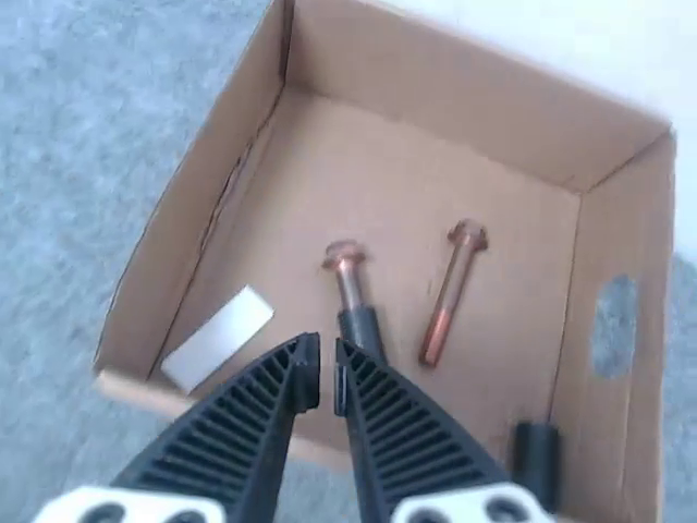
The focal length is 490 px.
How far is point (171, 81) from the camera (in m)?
0.249
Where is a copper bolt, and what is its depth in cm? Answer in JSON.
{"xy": [468, 234], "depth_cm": 24.1}
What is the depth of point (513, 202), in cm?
26.9
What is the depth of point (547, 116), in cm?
24.2
